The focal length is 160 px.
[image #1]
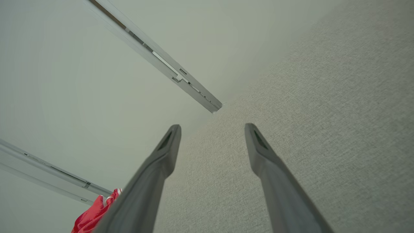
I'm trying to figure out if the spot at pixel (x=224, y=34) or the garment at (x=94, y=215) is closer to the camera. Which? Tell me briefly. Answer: Looks like the garment at (x=94, y=215).
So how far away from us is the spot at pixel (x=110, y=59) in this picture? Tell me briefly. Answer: Roughly 0.681 m.
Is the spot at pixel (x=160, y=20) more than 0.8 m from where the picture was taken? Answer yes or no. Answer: no
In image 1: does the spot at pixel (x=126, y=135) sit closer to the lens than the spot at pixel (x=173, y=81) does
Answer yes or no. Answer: no
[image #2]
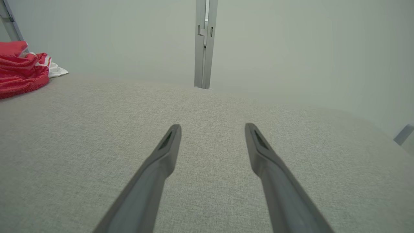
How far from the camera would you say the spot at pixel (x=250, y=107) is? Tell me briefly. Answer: 0.369 m or so.
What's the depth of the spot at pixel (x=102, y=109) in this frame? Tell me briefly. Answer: Depth: 0.308 m.
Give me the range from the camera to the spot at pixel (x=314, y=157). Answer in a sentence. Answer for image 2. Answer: Its depth is about 0.256 m.
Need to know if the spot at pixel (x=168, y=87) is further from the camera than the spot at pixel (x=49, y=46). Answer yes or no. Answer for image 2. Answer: no
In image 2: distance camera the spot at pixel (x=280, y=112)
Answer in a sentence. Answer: The depth is 0.369 m.
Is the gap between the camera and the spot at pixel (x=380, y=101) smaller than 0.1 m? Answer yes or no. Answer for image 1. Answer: no
